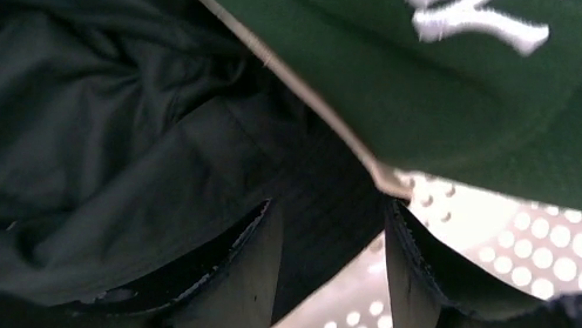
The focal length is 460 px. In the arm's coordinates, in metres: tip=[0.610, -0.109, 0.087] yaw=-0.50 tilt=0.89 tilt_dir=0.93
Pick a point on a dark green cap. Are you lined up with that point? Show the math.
Dark green cap: pixel (564, 79)
Going straight down, the gripper lands at: (320, 192)
Gap right in the picture ≈ 0.049 m
Gap up in the picture ≈ 0.035 m
Picture right, in the arm's axes = (cos(yaw), sin(yaw)) = (cos(-0.50), sin(-0.50)) = (0.878, -0.479)
Picture up, in the arm's axes = (-sin(yaw), cos(yaw)) = (0.479, 0.878)
Move = gap right × picture right + gap up × picture up = 0.049 × (0.878, -0.479) + 0.035 × (0.479, 0.878) = (0.060, 0.007) m
New position = tip + move = (0.610, -0.109) + (0.060, 0.007) = (0.670, -0.102) m
Length of the move = √(0.060² + 0.007²) = 0.060 m
Lined up (within 0.02 m)? 0.060 ≥ 0.02, so no
